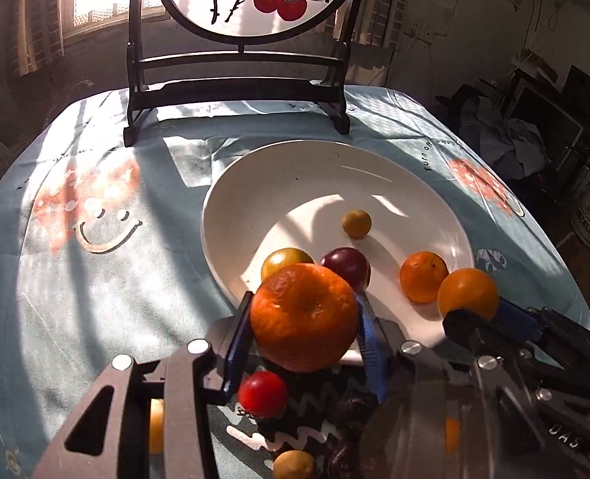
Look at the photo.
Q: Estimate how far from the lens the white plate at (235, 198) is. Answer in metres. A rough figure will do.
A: Estimated at 0.24 metres.
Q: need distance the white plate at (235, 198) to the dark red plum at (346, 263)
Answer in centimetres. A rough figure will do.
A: Looks like 12 centimetres.
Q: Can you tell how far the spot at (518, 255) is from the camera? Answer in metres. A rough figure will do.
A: The camera is 0.26 metres from the spot at (518, 255).
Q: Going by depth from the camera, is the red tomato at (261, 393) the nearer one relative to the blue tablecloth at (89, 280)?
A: yes
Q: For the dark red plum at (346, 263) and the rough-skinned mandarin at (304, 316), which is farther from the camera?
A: My answer is the dark red plum.
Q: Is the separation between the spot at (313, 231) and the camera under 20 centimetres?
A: no
